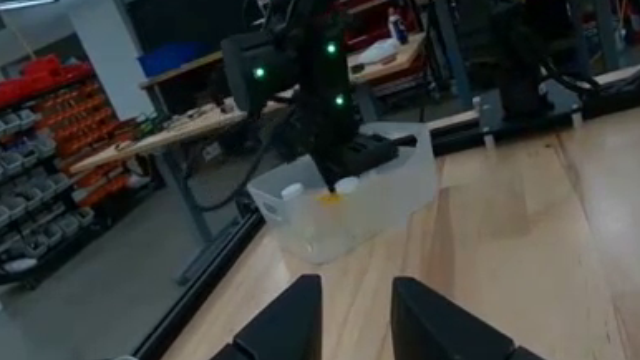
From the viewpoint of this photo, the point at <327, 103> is 585 millimetres away.
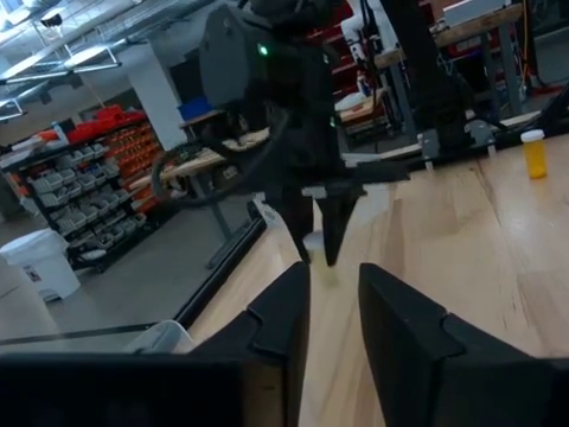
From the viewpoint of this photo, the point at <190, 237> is 3832 millimetres away.
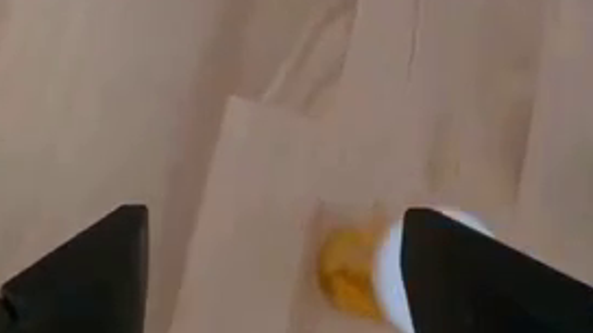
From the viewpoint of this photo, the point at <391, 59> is 317 millimetres away.
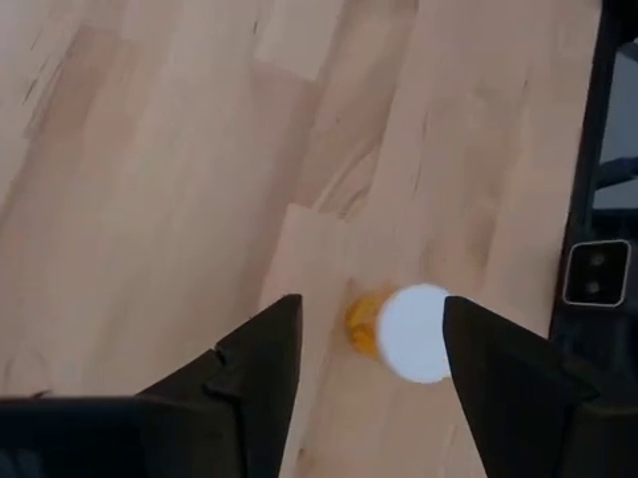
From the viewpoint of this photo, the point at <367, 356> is 258 millimetres away.
